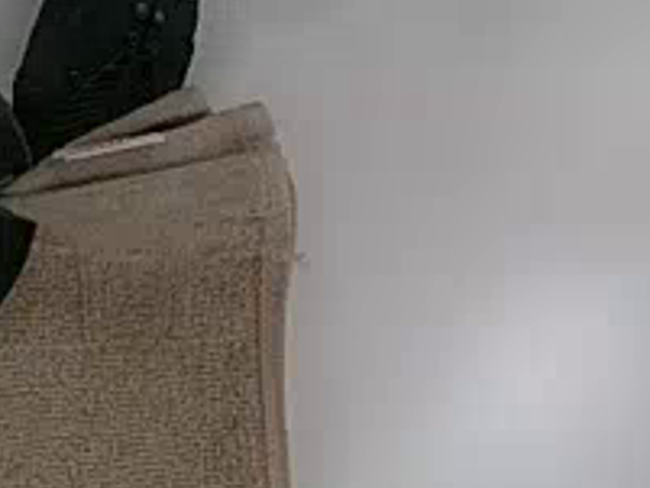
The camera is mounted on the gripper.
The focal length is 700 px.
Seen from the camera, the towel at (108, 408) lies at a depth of 10.2 inches.
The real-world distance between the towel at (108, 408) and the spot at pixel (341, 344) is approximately 4.3 inches.
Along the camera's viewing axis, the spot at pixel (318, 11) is 13.1 inches out.
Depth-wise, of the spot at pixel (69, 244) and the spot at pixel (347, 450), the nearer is the spot at pixel (69, 244).
